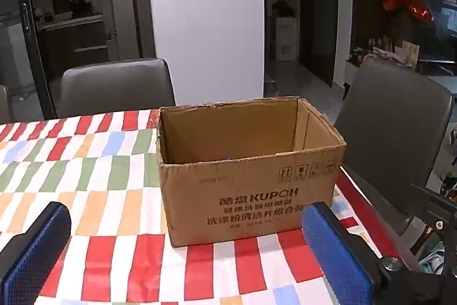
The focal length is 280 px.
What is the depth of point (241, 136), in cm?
44.7
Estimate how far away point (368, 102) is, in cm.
73.0
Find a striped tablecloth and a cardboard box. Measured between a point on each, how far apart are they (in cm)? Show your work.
Striped tablecloth: at (116, 271), depth ≈ 33.4 cm
Cardboard box: at (249, 173), depth ≈ 30.5 cm
Difference in the image plane ≈ 21.6 cm
Depth difference = 33.4 − 30.5 = 2.9 cm
Total distance = √(difference in the image plane² + depth difference²) = √(21.6² + 2.9²) = 21.8 cm
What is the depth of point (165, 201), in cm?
32.0
